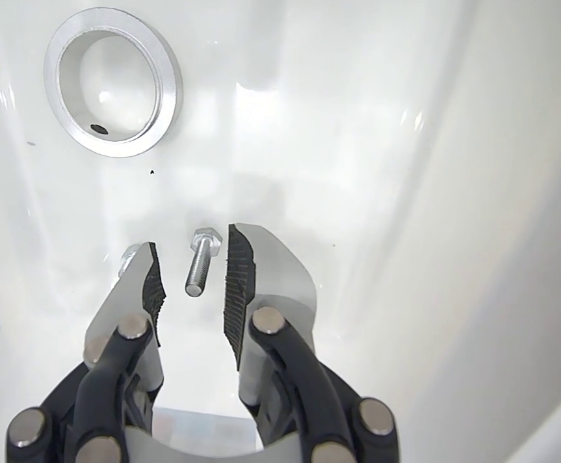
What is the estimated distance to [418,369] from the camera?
7.90 inches

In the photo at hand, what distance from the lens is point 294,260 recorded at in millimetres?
105

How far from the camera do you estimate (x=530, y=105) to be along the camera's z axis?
137 mm

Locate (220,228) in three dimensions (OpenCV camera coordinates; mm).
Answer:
(-31, -1, 148)

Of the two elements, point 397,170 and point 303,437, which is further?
point 397,170

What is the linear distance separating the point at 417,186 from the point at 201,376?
166 millimetres

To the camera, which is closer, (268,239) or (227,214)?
(268,239)

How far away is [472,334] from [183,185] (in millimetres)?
175

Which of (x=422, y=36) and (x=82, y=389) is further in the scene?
(x=422, y=36)

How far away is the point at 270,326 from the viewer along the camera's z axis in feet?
0.277

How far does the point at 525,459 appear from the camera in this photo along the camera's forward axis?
3.19 inches

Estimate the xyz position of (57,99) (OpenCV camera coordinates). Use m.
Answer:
(-0.083, -0.050, 0.105)

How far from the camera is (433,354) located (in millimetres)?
196

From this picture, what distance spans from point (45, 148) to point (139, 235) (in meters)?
0.056

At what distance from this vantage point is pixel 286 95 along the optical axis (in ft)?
0.414

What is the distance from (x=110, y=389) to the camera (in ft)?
0.203

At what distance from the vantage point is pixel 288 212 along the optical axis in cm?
14.8

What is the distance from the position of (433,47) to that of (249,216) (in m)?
0.096

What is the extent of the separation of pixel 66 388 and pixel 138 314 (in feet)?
0.083

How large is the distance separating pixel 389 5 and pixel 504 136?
0.230 ft

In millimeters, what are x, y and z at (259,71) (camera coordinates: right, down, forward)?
(-9, -60, 122)

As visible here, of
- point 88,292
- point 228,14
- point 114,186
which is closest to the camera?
point 228,14

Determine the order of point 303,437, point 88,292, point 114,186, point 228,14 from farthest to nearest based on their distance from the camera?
point 88,292 → point 114,186 → point 228,14 → point 303,437
